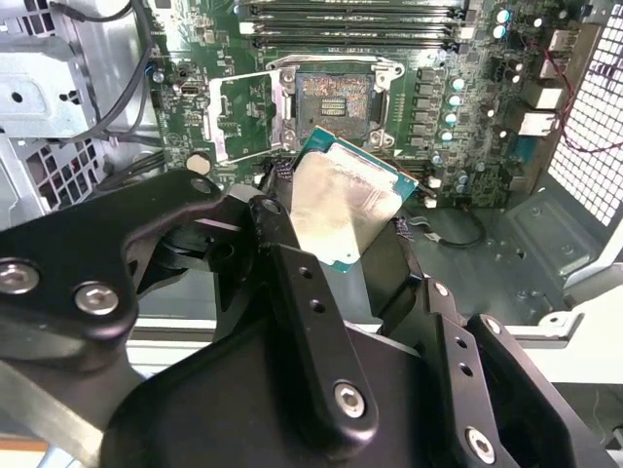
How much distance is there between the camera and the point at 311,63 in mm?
283

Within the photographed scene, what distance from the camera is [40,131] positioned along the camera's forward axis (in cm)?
23.3

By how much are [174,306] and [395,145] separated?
8.29 inches

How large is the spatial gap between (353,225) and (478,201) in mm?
242

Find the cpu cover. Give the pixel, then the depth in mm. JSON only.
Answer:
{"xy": [244, 117], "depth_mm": 309}

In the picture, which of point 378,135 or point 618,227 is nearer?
point 618,227

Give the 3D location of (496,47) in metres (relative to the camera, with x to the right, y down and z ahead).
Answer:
(0.135, -0.133, 0.275)

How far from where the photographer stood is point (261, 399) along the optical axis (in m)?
0.063

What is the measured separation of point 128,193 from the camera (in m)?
0.086

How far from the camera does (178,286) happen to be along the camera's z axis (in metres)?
0.261

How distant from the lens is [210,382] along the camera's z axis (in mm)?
61

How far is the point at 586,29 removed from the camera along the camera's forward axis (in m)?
0.247

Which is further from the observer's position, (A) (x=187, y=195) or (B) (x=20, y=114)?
(B) (x=20, y=114)

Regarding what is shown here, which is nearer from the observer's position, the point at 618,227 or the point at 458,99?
the point at 618,227

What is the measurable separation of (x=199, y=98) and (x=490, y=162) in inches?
9.67

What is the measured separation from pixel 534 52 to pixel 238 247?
275mm

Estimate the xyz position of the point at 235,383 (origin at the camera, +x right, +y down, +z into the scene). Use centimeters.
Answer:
(-1.2, 2.5, 6.3)

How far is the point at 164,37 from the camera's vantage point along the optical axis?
0.908 ft
